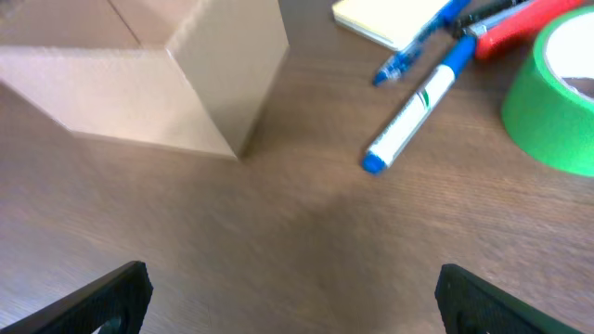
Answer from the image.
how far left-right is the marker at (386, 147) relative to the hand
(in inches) 2.4 in right
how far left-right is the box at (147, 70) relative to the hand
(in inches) 3.3 in left
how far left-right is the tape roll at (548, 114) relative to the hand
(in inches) 5.6 in right
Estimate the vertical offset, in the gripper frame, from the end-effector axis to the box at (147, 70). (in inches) 2.0 in up
